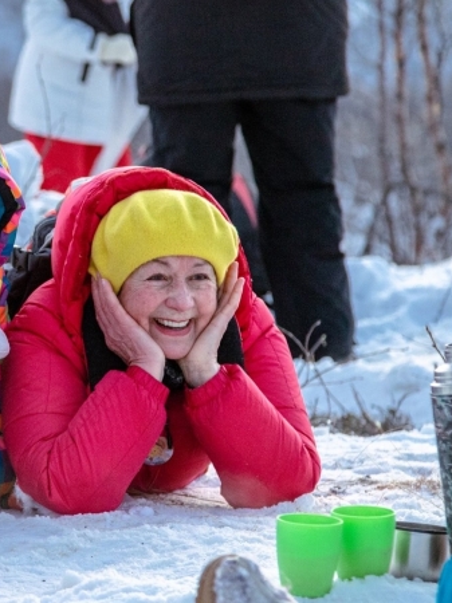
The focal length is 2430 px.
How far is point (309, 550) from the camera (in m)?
4.53
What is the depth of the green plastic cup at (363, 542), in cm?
471.9
